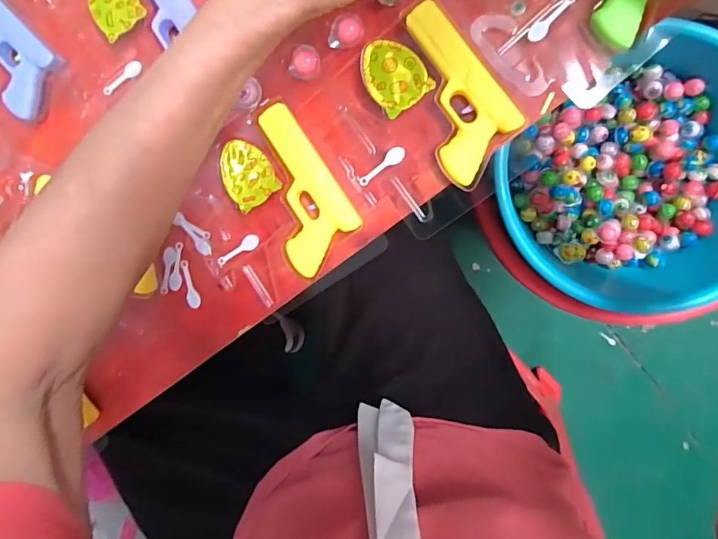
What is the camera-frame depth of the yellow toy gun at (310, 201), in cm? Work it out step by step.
Edges: (264, 109), (346, 233)
True size across the line of sight ≈ 10.8 cm
Size in pixels = sqrt((346 - 264)^2 + (233 - 109)^2) = 149 px
Focal length ≈ 450 px
Depth = focal length * true size / size in pixels = 450 * 10.8 / 149 = 32.6 cm
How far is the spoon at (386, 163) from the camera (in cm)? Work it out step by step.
Edges: (360, 185), (404, 148)
True size across the line of sight ≈ 4.1 cm
Size in pixels = sqrt((404 - 360)^2 + (185 - 148)^2) = 57 px
Depth = focal length * true size / size in pixels = 450 * 4.1 / 57 = 32.4 cm
